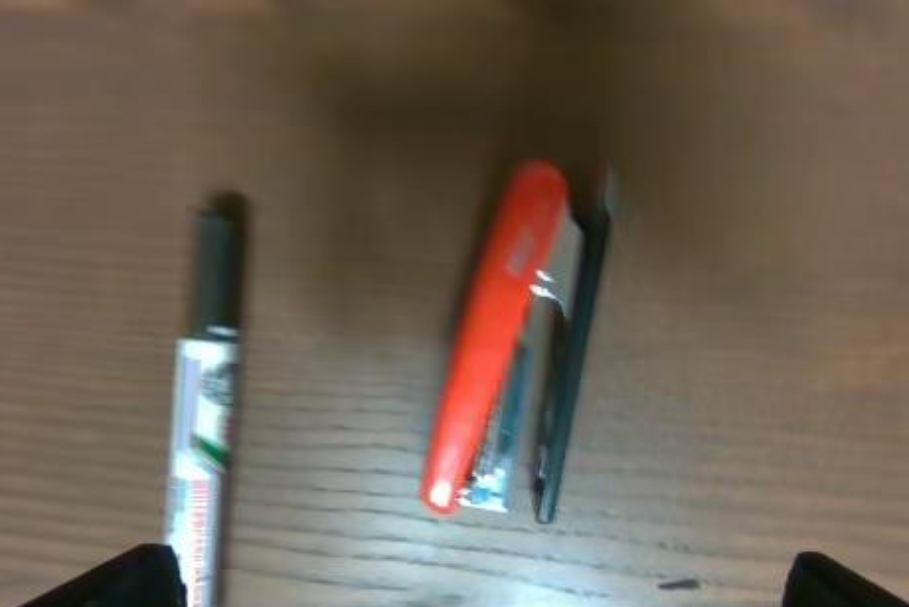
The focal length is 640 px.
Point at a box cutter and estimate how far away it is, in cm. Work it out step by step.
Position in the image: (506, 406)
Endpoints: (487, 509), (552, 167)
Span in pixels = √((552 − 487)² + (509 − 167)²) = 348 px
Real span ≈ 9.9 cm
Depth = focal length × real span ÷ span in pixels = 640 × 9.9 ÷ 348 = 18.2 cm
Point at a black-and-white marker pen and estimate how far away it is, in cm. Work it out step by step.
Position in the image: (208, 345)
Endpoints: (173, 429), (230, 433)
Span in pixels = √((230 − 173)² + (433 − 429)²) = 57 px
Real span ≈ 1.6 cm
Depth = focal length × real span ÷ span in pixels = 640 × 1.6 ÷ 57 = 18.0 cm
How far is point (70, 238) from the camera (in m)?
0.195
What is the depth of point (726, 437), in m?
0.202
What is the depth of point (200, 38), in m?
0.188
